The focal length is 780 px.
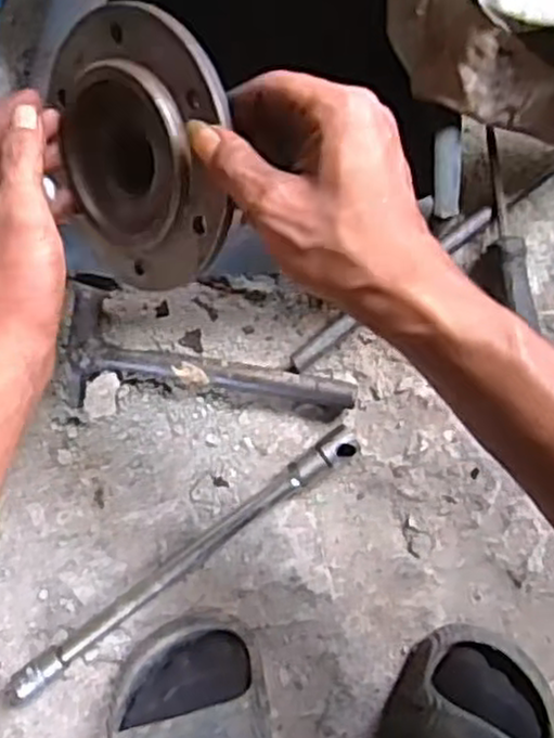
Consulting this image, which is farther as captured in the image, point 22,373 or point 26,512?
point 26,512

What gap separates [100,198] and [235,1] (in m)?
0.210

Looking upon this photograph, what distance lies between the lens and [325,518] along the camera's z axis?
1.865 feet

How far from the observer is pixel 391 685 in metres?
0.559

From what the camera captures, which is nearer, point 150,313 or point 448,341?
point 448,341

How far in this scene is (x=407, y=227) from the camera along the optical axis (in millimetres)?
349

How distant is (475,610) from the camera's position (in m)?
0.572

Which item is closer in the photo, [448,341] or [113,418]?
[448,341]

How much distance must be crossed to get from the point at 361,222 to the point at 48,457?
32.3 cm

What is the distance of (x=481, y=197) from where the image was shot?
573 mm

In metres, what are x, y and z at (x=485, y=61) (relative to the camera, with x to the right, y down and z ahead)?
(0.112, -0.165, 0.463)

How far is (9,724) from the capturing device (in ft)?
1.770

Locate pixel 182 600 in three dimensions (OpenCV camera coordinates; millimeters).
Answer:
(-69, 170, 552)

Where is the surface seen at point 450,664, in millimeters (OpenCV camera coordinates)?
(123, 210, 537)

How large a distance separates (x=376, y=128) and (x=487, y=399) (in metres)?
0.124

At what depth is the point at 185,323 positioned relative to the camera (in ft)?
1.882

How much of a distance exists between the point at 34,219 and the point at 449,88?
25.0cm

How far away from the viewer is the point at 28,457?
1.828 ft

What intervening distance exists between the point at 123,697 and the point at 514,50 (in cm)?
46.6

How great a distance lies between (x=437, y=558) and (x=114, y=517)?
9.43 inches

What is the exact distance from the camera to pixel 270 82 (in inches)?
14.38

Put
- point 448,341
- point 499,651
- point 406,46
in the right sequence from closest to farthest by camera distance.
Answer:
point 448,341, point 406,46, point 499,651

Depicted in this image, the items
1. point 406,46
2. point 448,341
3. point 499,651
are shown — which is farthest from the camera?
point 499,651
